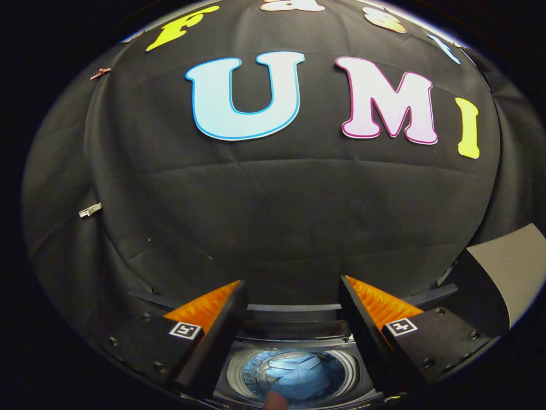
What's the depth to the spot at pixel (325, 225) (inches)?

Approximately 21.8 inches.

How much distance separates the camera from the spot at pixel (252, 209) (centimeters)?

53.8 centimeters from the camera.

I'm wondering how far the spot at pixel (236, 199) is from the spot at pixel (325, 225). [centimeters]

I'd say 28.1 centimeters.

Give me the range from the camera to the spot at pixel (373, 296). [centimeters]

Around 10.1 centimeters.

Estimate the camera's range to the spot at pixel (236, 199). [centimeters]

Estimated at 52.6 centimeters.

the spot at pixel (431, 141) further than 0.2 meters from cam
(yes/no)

yes

